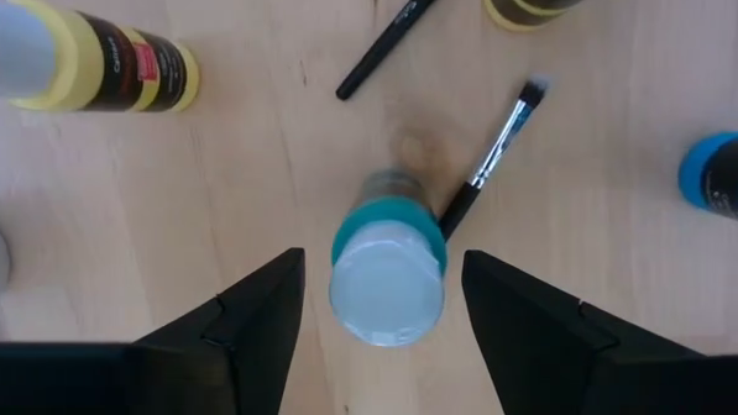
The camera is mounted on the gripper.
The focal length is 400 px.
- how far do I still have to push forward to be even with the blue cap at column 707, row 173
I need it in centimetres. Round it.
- Around 5 centimetres forward.
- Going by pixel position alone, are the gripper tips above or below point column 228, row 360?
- In the picture, the gripper tips are above point column 228, row 360.
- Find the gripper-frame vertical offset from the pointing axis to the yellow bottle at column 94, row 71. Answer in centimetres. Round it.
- In the end effector's frame, the vertical correction needed to align with the yellow bottle at column 94, row 71 is 5 centimetres up.
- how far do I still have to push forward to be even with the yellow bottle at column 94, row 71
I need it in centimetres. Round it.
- Roughly 3 centimetres ahead of the tips.
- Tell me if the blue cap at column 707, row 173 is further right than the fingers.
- yes
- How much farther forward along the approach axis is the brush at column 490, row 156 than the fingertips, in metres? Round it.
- About 0.08 metres along the axis.
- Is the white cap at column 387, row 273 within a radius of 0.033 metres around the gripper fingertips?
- yes
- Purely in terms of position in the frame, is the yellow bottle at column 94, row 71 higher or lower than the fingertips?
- In the frame, the yellow bottle at column 94, row 71 appears higher than the fingertips.
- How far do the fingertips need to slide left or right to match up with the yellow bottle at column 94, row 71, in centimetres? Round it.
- 9 centimetres left to line up with the yellow bottle at column 94, row 71.
